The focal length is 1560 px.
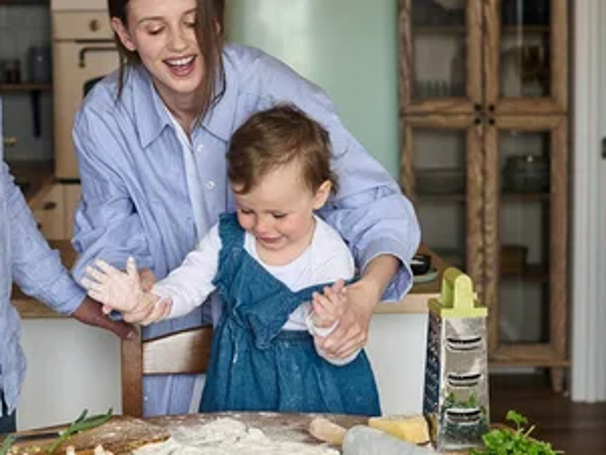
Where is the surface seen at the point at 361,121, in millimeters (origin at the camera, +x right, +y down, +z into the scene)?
(238, -431, 6399)

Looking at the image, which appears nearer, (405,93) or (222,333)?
(222,333)

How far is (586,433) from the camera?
576cm

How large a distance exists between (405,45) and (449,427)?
4.20 m

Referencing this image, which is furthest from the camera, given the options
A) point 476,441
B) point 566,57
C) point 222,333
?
point 566,57

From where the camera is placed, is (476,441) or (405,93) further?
(405,93)

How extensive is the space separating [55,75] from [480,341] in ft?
13.2

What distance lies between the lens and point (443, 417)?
7.30 feet

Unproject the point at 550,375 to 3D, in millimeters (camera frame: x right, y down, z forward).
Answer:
(1027, 615, 6579)

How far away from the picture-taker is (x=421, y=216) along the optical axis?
21.3ft

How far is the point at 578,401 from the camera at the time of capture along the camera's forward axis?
6.29 m

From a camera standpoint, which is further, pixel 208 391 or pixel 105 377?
pixel 105 377

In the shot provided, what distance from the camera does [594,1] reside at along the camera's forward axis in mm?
6176

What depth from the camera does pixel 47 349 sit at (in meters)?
3.40

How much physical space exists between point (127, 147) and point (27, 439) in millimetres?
684

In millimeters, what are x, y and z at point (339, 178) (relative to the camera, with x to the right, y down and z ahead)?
(63, -86, 2724)

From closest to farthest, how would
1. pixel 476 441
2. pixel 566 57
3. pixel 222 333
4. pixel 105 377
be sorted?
pixel 476 441 → pixel 222 333 → pixel 105 377 → pixel 566 57

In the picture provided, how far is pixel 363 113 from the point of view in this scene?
6.39 meters

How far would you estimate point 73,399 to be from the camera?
3.43 meters

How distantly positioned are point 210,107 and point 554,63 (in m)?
3.78

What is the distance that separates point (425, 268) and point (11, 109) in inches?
134

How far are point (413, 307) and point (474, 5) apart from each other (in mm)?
3131

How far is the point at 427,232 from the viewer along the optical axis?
653 centimetres
